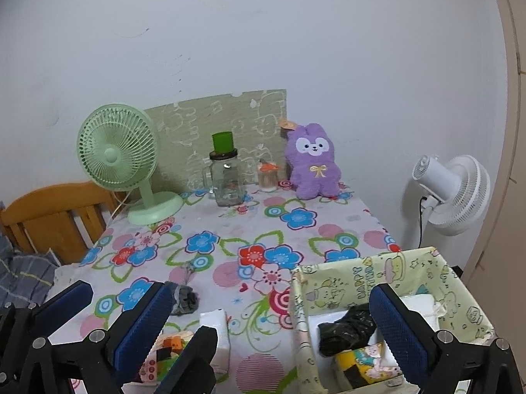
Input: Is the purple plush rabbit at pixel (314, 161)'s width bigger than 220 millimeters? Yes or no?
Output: no
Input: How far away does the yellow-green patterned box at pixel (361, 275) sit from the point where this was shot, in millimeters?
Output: 265 millimeters
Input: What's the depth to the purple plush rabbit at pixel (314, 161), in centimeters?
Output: 59.9 centimeters
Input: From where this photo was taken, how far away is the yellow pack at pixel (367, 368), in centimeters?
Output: 20.1 centimeters
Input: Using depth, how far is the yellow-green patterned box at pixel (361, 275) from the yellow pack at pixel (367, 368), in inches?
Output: 4.4 inches
